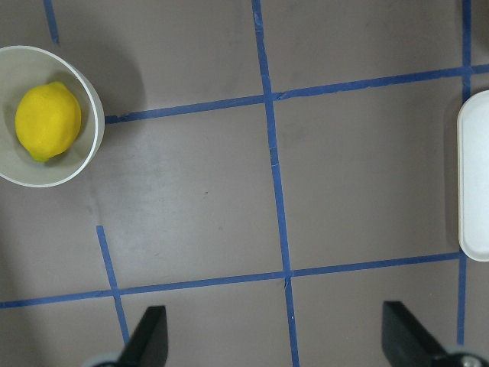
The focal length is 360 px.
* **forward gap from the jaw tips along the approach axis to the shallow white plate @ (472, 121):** 28.5cm
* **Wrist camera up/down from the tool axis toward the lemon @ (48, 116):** up
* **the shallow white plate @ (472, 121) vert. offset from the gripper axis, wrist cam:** up 10.2cm
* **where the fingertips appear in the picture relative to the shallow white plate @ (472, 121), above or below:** below
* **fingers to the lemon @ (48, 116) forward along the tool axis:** 23.8cm
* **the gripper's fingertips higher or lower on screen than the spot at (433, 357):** higher
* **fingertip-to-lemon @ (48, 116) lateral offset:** left 22.8cm
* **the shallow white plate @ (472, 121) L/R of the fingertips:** right
